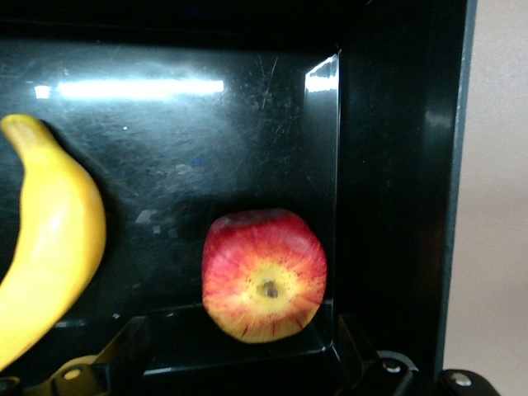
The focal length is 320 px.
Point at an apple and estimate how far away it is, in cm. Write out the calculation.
Position in the image: (265, 275)
Edges: (202, 276), (326, 276)
Size in pixels = 326 - 202 = 124 px
Physical size ≈ 6.2 cm
Depth = focal length * physical size / size in pixels = 320 * 6.2 / 124 = 16.0 cm
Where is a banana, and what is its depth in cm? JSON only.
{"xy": [49, 247], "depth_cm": 15.9}
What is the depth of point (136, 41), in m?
0.180
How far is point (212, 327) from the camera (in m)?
0.221
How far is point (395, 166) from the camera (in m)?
0.155
